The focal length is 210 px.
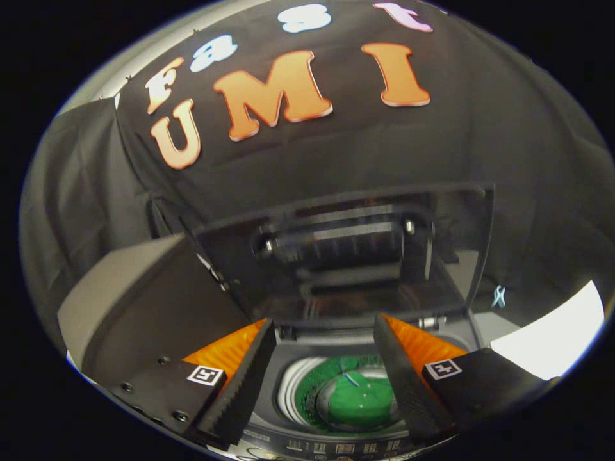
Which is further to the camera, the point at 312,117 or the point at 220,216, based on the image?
the point at 220,216

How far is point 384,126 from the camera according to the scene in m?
0.55

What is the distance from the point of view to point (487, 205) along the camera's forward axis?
18.4 cm

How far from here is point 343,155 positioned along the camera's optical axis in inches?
25.22

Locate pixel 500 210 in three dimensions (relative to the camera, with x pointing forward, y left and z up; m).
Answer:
(0.555, -0.748, 0.104)

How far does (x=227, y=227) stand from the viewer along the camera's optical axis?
0.26m

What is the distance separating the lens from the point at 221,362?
80 millimetres

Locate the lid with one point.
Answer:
(349, 256)

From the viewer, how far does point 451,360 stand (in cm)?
5.9

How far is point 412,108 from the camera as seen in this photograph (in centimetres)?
48.3

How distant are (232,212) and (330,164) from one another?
500 millimetres

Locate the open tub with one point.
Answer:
(355, 397)

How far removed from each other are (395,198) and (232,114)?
2.346ft

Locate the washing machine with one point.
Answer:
(276, 362)

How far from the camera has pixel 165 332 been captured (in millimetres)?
204

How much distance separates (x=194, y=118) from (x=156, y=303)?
82.2cm

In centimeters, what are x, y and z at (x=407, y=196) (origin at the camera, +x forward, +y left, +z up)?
(20.6, -10.8, 4.4)

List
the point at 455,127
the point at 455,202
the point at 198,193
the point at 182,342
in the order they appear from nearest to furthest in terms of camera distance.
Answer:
the point at 455,202, the point at 182,342, the point at 455,127, the point at 198,193

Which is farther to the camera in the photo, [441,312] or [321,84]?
[321,84]

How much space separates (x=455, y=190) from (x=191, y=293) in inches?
15.30
